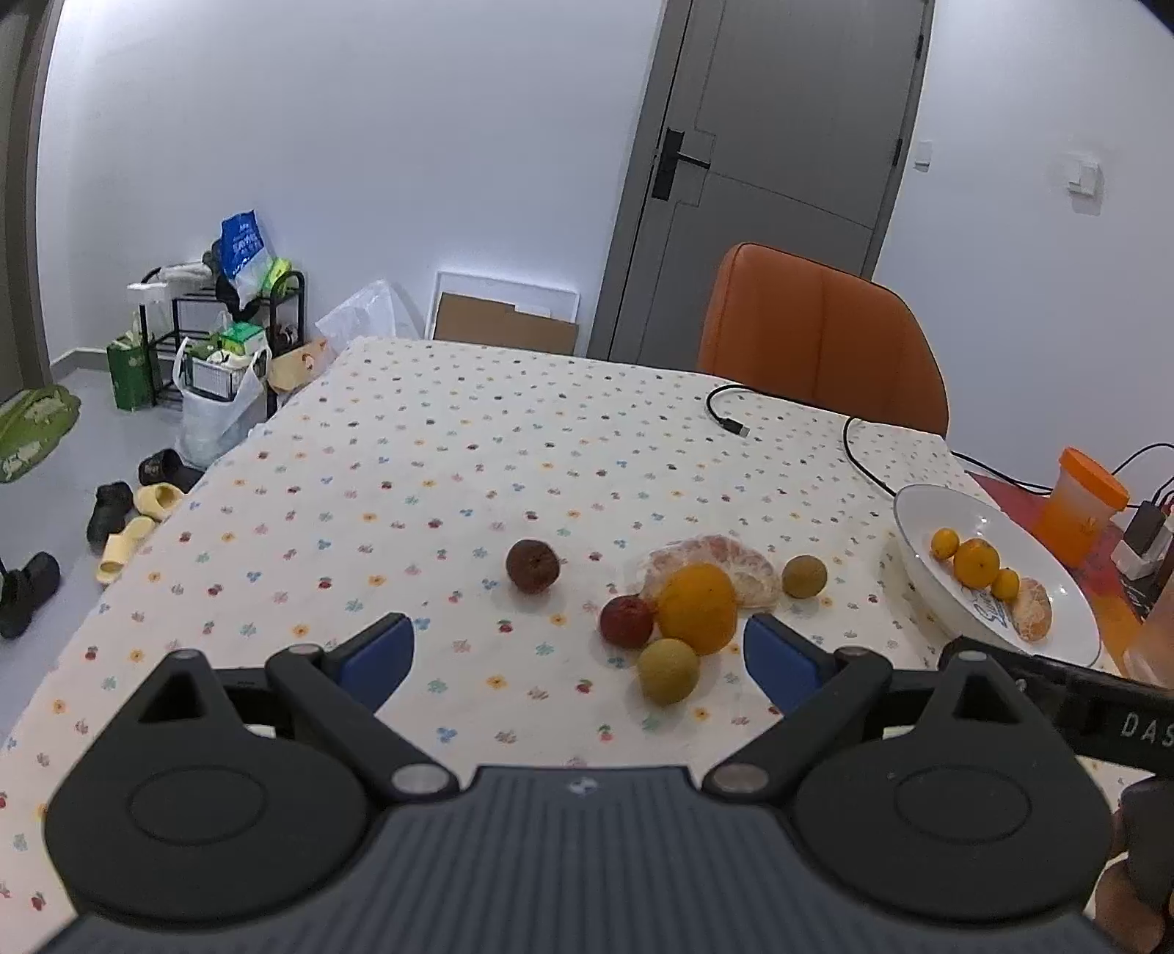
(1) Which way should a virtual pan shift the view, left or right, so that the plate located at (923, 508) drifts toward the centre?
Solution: right
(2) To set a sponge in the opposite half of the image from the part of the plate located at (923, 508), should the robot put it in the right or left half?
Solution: left
